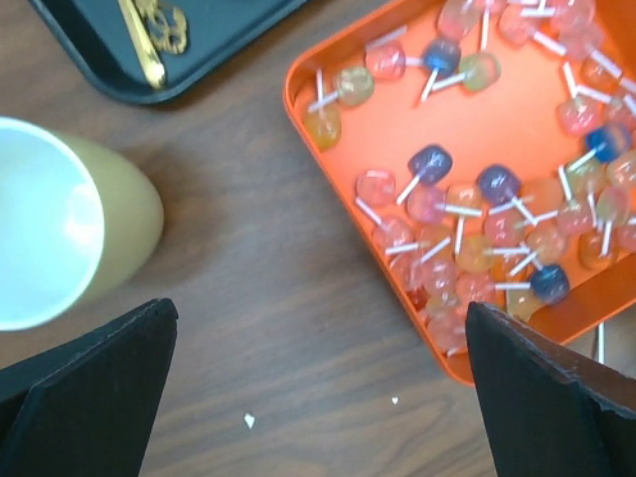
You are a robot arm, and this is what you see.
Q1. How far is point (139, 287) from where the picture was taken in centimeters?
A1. 30.0 cm

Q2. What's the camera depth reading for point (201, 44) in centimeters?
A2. 28.6 cm

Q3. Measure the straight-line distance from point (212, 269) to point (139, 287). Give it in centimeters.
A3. 4.5 cm

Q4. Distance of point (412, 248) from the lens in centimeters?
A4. 28.2 cm

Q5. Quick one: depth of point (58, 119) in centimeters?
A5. 29.5 cm

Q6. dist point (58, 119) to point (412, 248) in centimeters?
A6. 21.7 cm

